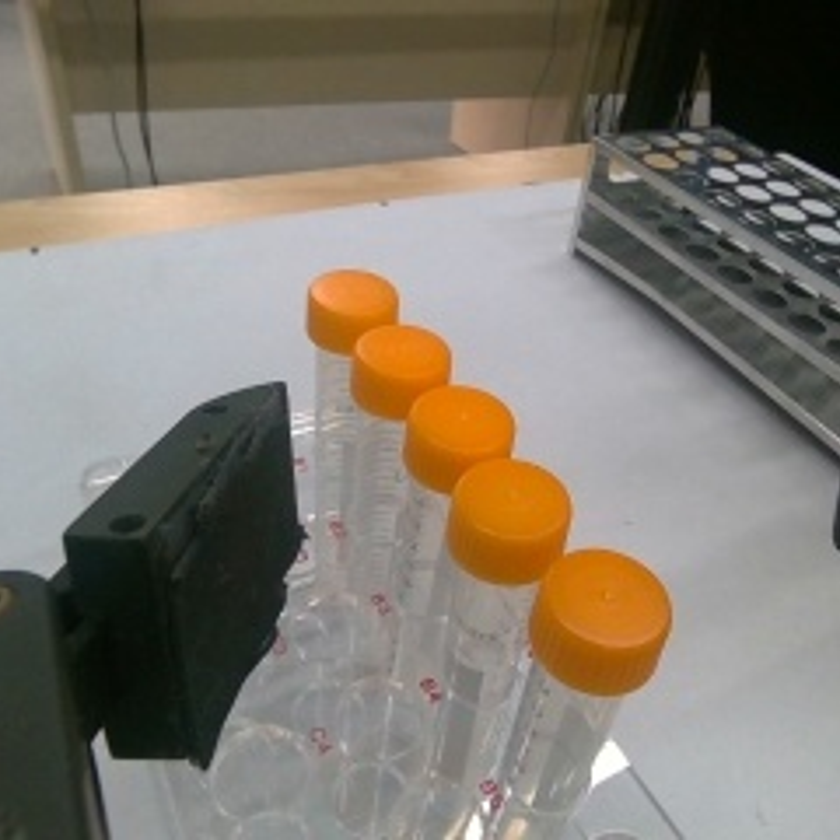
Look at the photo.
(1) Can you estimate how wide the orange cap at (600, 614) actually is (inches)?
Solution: 0.8
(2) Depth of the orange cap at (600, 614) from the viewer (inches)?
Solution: 4.4
